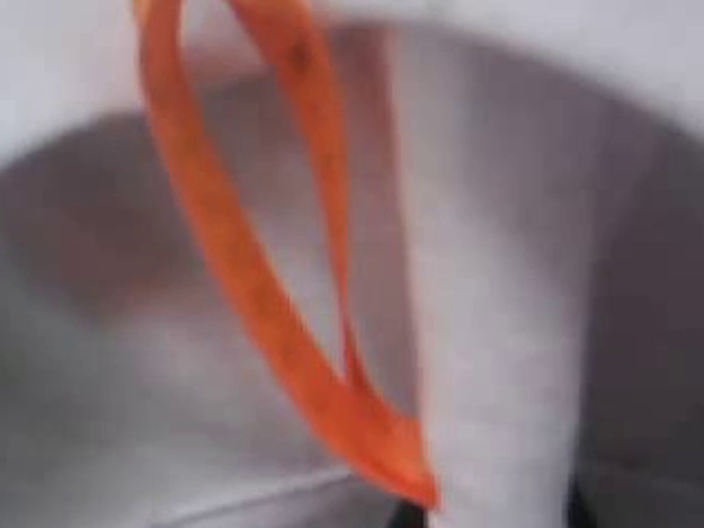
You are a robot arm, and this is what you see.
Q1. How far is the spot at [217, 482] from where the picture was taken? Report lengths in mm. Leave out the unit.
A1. 139

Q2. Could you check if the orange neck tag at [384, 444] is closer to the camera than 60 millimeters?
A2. No

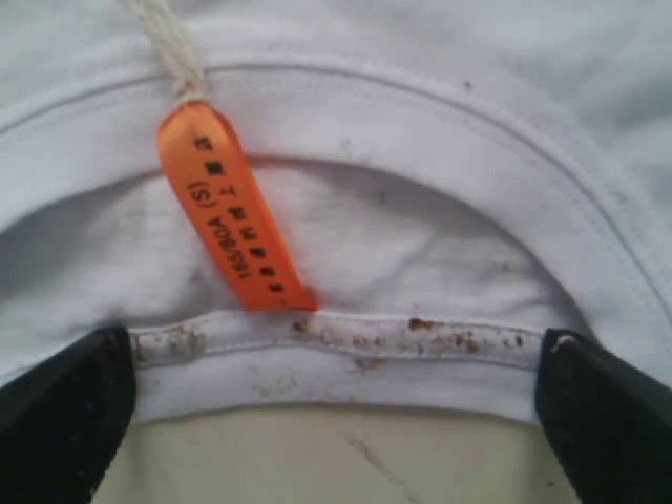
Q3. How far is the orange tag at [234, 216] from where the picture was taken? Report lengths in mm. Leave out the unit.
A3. 93

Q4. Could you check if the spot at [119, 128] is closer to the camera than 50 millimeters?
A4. No

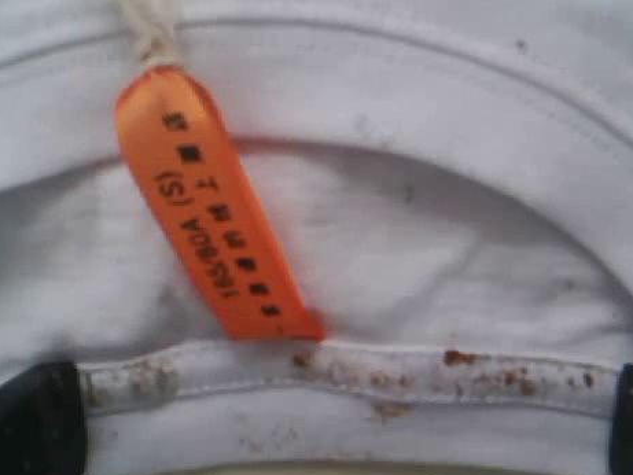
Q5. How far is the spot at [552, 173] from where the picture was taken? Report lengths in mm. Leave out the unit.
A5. 103

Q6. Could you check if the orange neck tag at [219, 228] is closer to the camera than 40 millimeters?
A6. No

